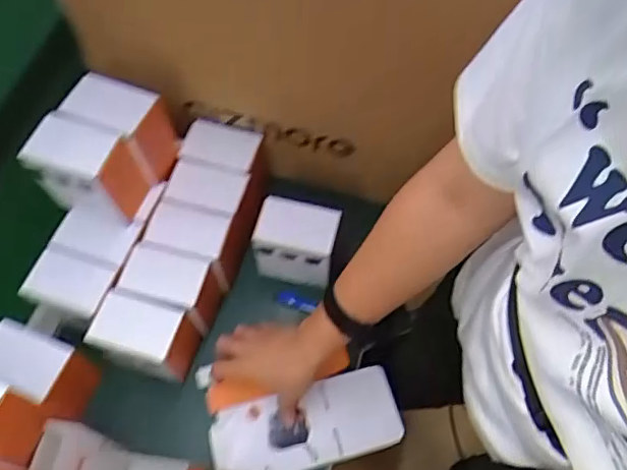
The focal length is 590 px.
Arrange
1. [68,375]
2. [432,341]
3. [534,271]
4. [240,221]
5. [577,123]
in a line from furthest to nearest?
[432,341] > [240,221] > [68,375] > [534,271] > [577,123]

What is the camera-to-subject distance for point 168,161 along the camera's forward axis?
756mm

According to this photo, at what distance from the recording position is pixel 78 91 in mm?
650

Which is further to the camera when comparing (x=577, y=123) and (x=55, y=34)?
(x=55, y=34)

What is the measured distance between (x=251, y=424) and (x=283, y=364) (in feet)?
0.363

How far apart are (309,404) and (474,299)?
0.245m

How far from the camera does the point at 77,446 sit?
584mm

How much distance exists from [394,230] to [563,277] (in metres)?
0.225

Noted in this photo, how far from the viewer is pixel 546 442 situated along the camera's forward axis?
461 mm

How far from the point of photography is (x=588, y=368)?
1.217 feet

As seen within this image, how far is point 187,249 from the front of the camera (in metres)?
0.710

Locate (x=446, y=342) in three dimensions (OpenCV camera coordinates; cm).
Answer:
(21.1, 17.0, 92.9)

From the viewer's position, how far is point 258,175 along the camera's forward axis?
29.57 inches

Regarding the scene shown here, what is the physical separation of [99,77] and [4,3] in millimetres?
263

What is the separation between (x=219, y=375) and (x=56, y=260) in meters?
0.238

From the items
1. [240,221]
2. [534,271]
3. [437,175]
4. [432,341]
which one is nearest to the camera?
[534,271]

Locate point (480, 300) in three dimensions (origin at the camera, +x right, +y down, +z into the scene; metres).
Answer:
(0.179, 0.070, 0.626)

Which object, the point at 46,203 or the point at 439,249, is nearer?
the point at 439,249

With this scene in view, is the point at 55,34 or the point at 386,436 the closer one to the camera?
the point at 386,436

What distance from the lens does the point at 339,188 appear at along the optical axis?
2.679 feet

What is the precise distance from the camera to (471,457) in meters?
1.301

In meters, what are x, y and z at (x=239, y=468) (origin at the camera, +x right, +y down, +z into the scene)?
(-0.088, 0.277, 0.695)

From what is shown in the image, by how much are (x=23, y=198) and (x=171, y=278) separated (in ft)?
0.642
